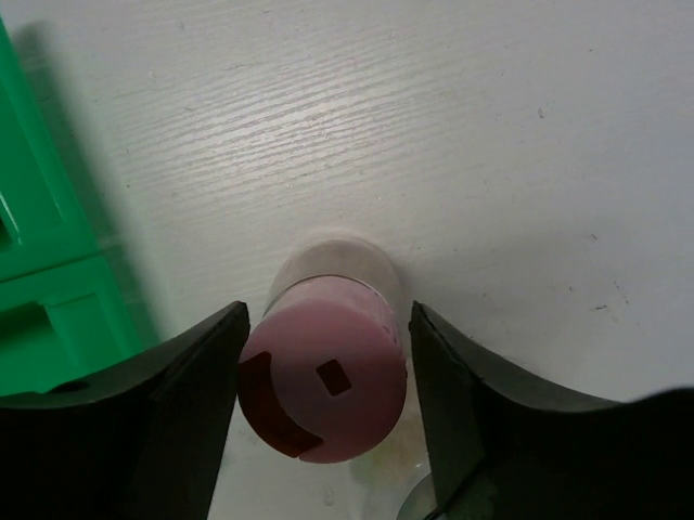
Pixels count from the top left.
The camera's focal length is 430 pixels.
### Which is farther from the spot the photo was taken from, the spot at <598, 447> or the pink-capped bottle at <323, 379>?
the pink-capped bottle at <323, 379>

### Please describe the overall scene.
Two dark gripper fingers are positioned on either side of a cylindrical item with a round pink top, above a pale surface with a wood-grain texture. A green plastic object is partly visible on the left, and a transparent object is partly visible near the bottom.

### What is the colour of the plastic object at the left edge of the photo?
Bright green.

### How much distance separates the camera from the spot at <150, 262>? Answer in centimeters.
21.8 cm

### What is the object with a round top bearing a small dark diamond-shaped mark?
It appears to be a capped cylindrical container, such as a bottle or jar.

